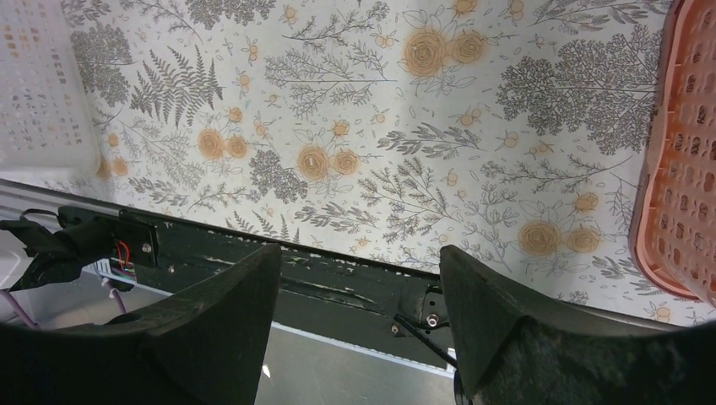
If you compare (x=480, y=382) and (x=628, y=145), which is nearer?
(x=480, y=382)

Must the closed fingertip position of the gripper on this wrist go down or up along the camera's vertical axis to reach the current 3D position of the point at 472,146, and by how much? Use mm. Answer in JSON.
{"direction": "up", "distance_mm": 80}

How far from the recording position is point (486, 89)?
35.2 centimetres

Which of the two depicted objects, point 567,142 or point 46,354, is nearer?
point 46,354

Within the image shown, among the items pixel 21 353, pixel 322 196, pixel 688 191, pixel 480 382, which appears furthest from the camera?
pixel 322 196

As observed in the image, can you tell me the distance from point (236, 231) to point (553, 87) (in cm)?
41.2

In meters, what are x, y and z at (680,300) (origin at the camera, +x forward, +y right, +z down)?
(0.347, 0.307, 0.090)

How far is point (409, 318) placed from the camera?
0.445m

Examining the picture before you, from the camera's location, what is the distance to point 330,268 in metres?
0.466

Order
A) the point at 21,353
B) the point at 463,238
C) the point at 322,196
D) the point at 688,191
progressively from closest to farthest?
1. the point at 21,353
2. the point at 688,191
3. the point at 463,238
4. the point at 322,196

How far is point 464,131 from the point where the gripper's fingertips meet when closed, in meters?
0.261

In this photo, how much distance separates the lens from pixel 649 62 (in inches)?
12.03

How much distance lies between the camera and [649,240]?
326 millimetres

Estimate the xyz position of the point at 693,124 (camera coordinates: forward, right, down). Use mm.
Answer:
(269, 248, -62)

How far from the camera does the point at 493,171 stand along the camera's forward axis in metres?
0.371

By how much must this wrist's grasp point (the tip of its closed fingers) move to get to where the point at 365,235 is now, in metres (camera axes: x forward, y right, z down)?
(0.289, 0.005, 0.016)

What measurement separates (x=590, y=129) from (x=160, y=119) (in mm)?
508

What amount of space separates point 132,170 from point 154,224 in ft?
0.279

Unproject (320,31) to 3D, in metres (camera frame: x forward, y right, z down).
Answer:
(0.387, -0.044, -0.187)

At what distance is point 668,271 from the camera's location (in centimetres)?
33.1

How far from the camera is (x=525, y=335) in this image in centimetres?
7.2

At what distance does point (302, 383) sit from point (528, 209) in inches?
15.82

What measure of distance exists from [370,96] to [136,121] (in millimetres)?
342

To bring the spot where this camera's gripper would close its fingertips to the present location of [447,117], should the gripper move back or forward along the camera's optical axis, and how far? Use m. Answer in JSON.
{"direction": "forward", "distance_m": 0.221}

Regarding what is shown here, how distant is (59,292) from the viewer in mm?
678

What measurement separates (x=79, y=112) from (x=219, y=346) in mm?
597
